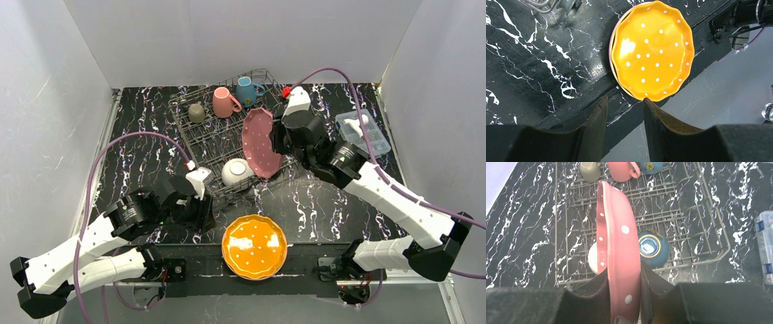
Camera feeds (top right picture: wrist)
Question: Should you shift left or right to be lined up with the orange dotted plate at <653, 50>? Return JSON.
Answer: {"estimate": "right"}

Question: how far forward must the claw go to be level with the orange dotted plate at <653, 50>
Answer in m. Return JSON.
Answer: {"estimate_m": 0.162}

